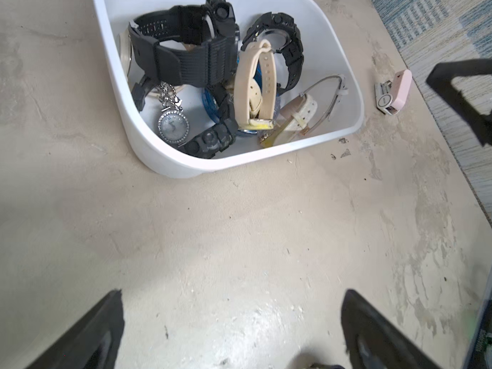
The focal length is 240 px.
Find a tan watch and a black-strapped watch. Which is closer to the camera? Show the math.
Tan watch: at (253, 99), depth ≈ 19.0 cm
Black-strapped watch: at (201, 66), depth ≈ 15.5 cm
Compare the depths: 15.5 < 19.0
Answer: black-strapped watch
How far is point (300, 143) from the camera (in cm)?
18.3
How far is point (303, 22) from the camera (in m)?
0.285
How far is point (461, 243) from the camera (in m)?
0.402
